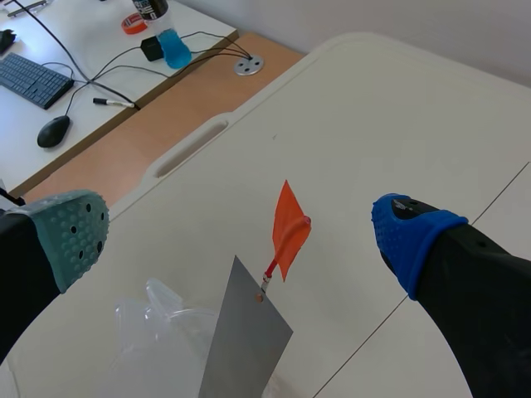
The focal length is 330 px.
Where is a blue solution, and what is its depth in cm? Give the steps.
Location: (177, 55)
Edge pixels: (164, 55), (183, 42)
Apparent size = sqrt((183 - 164)**2 + (55 - 42)**2) = 23 px
Real size ~ 5.9 cm
Distance from the camera = focal length * real size / apparent size = 330 * 5.9 / 23 = 84.7 cm
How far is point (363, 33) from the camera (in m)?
0.417
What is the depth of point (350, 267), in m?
0.265
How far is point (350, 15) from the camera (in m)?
0.597
